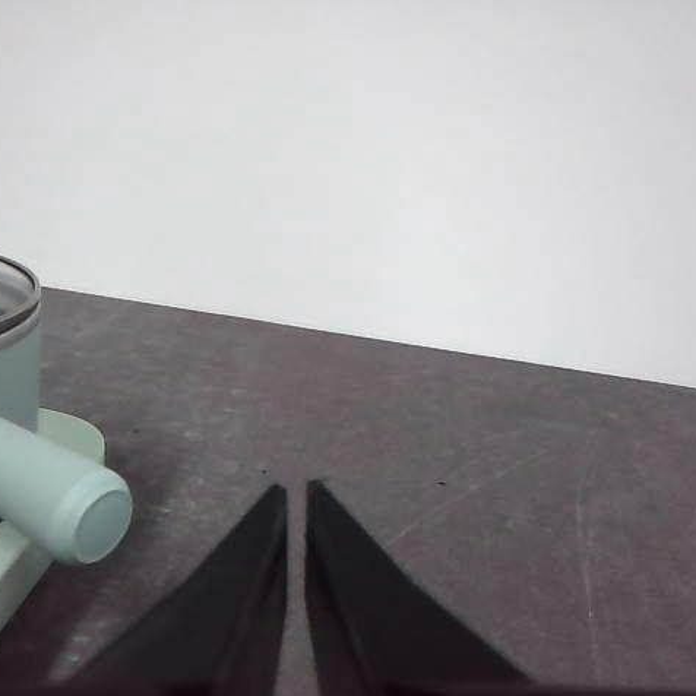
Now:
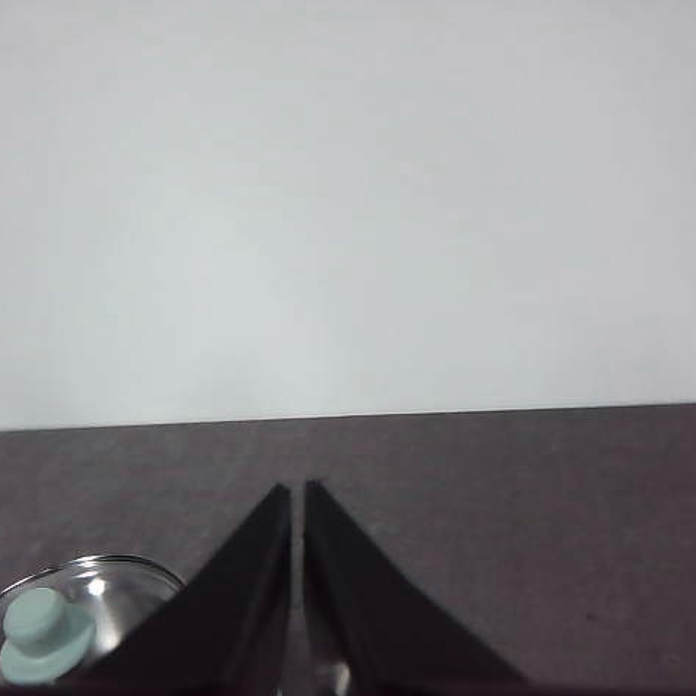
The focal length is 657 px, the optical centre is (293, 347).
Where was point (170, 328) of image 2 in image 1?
[61, 171]
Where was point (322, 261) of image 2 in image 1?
[244, 134]
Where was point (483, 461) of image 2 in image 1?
[358, 368]
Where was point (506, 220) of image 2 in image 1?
[434, 135]
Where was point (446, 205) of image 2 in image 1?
[381, 104]
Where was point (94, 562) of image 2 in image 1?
out of view
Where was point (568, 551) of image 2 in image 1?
[428, 438]
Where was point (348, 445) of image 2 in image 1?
[224, 334]
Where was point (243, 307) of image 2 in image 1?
[148, 166]
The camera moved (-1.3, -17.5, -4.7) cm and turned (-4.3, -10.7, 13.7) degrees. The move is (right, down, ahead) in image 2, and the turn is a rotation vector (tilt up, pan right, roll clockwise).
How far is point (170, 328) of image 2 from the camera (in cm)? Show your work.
In image 1: (61, 171)
Lens distortion: small
Corrected for the turn = (61, 171) rotated by (4.3, 10.7, -13.7) degrees = (149, 172)
Parallax in y = 172 - 328 = -156 px
Pixels from centre = 172 - 347 = -175 px
Depth = (focal length · move down - pixels from centre · move ahead) / parallax = (657 · (-17.5) - (-175) · (-4.7)) / (-156) = (-11497.5 - 822.5) / (-156) = -12320 / (-156) = 79.0 cm
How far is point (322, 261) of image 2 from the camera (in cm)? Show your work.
In image 1: (244, 134)
Lens distortion: small
Corrected for the turn = (244, 134) rotated by (4.3, 10.7, -13.7) degrees = (310, 83)
Parallax in y = 83 - 261 = -178 px
Pixels from centre = 83 - 347 = -264 px
Depth = (focal length · move down - pixels from centre · move ahead) / parallax = (657 · (-17.5) - (-264) · (-4.7)) / (-178) = (-11497.5 - 1240.8) / (-178) = -12738.3 / (-178) = 71.6 cm
